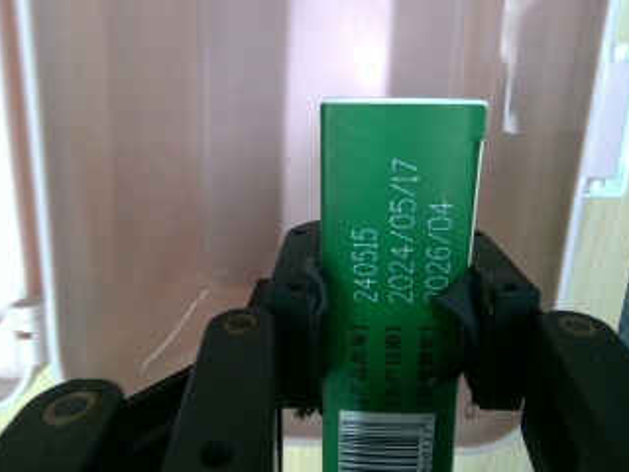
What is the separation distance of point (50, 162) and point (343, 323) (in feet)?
0.328

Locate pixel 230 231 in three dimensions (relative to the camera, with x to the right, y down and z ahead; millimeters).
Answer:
(-49, -3, 257)

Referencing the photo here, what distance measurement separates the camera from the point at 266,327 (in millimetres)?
75

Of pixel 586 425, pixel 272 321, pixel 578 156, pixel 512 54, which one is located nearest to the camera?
pixel 586 425

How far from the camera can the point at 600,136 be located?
0.113 m

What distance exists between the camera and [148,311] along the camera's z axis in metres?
0.201

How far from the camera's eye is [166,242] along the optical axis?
223 mm

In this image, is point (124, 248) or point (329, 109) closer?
point (329, 109)

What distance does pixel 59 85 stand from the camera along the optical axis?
0.440 ft

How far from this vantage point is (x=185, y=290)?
9.79 inches

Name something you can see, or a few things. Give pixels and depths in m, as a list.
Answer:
- carton (401, 225): 0.083 m
- pink box wall (166, 177): 0.223 m

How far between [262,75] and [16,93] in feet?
0.428

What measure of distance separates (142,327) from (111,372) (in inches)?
1.25

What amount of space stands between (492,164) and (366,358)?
18.8cm

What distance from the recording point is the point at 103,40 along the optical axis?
16.1 centimetres

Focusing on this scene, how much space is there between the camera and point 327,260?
0.286ft

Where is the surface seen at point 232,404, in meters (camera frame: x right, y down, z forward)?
(-0.011, 0.022, 0.058)

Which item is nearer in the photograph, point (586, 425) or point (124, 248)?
point (586, 425)
